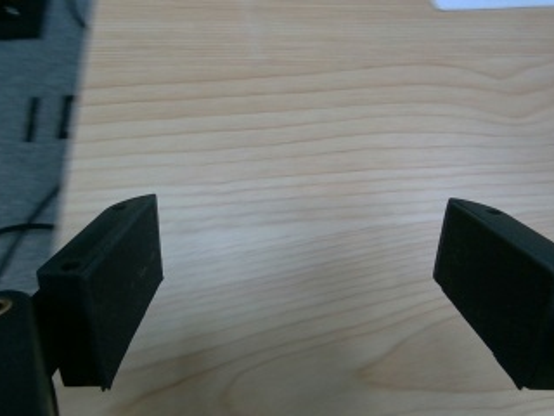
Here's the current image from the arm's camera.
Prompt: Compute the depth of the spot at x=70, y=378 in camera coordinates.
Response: 0.069m.

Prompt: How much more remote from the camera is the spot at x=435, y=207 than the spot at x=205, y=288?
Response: 0.021m.

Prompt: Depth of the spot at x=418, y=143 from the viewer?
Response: 0.164m.

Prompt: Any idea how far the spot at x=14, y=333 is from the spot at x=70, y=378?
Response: 0.019m.

